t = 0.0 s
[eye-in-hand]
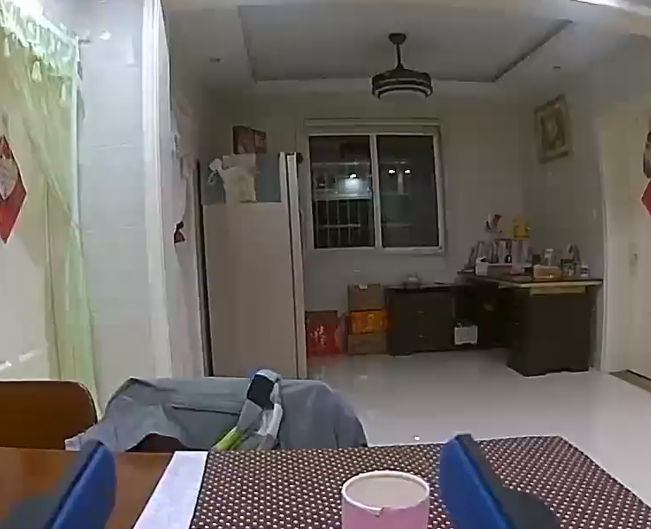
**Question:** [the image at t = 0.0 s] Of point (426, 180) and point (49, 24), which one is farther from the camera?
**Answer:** The farther one is point (426, 180).

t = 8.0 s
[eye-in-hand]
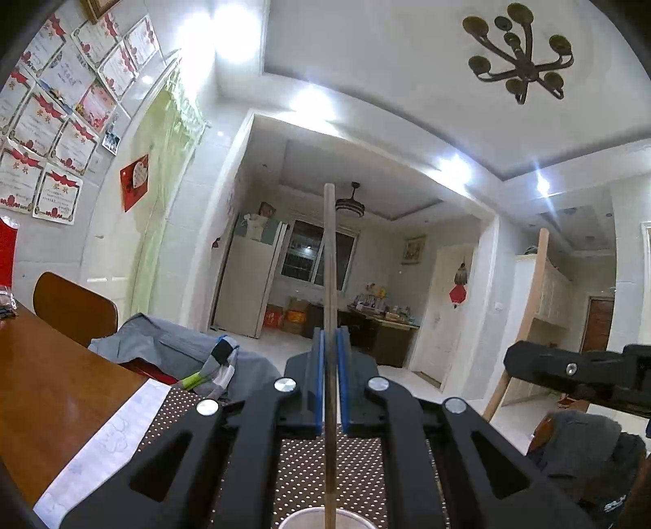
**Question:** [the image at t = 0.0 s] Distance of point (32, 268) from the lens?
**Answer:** 6.2 feet.

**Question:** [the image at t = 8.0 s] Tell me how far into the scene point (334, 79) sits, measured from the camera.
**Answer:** Maybe 4.9 feet.

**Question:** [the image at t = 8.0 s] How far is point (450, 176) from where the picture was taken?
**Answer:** Point (450, 176) sits about 7.6 feet away.

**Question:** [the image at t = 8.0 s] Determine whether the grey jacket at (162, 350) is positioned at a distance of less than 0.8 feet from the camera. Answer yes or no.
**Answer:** No.

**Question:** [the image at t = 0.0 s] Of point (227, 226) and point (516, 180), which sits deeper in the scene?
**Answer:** point (516, 180)

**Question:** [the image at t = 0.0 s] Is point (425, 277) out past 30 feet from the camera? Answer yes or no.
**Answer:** No.

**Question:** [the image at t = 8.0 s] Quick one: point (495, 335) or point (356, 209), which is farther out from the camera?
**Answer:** Point (356, 209) is deeper.

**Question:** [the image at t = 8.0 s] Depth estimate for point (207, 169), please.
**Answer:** That's 5.7 feet.

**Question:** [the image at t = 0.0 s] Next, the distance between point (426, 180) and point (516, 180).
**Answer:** I'd say 2.8 feet.

